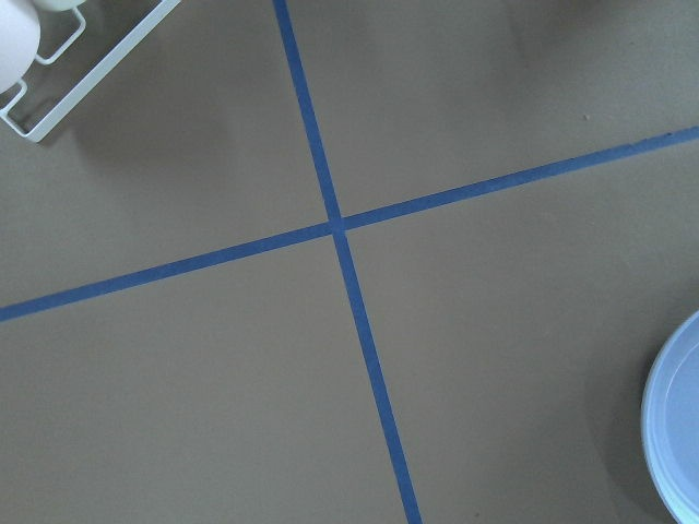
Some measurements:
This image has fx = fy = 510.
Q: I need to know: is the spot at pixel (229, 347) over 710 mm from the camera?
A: No.
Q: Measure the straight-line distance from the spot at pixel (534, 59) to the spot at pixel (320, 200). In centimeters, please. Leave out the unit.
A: 19.9
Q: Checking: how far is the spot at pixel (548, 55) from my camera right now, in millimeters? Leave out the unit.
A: 393
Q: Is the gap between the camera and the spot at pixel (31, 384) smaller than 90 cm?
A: Yes.
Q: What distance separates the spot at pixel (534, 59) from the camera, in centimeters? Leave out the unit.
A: 39.3
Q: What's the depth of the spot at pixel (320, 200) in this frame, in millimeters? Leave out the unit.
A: 383
